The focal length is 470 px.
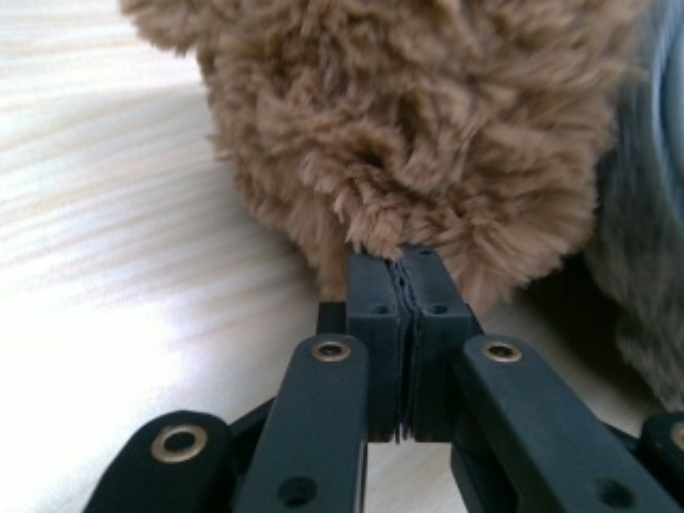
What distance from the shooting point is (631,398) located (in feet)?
0.539

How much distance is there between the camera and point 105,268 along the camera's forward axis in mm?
147

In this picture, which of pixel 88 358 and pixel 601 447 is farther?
pixel 88 358

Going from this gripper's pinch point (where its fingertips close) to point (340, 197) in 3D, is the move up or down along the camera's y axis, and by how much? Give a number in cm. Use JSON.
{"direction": "up", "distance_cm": 2.0}

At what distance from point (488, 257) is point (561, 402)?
4.8 centimetres

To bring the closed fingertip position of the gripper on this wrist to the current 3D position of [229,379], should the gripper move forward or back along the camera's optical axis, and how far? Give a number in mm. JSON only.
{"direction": "forward", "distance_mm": 20}

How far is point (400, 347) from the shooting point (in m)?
0.081

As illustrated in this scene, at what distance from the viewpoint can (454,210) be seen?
0.101 metres

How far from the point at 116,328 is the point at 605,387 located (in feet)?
0.542

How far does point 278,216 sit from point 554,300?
0.411 feet

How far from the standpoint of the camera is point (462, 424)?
7.4cm

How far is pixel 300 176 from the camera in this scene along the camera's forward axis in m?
0.099

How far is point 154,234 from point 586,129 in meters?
0.134

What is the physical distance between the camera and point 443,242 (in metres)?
0.104

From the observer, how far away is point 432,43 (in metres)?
0.085

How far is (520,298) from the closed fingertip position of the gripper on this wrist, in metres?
0.092

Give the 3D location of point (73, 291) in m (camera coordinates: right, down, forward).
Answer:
(-0.080, 0.011, 0.140)

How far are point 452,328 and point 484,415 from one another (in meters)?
0.018

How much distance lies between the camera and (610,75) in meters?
0.087

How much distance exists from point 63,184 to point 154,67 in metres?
0.089

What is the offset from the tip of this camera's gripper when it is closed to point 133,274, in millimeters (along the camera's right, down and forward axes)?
(-78, -2, 35)

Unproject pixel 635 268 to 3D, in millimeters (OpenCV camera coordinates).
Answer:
(89, 4, 138)

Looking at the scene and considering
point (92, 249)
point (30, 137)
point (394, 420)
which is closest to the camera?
point (394, 420)

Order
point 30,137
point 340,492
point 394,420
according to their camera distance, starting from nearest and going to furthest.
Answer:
point 340,492, point 394,420, point 30,137

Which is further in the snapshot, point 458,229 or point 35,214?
point 35,214

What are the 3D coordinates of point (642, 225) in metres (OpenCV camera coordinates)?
(0.082, -0.008, 0.125)

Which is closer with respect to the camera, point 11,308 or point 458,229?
point 458,229
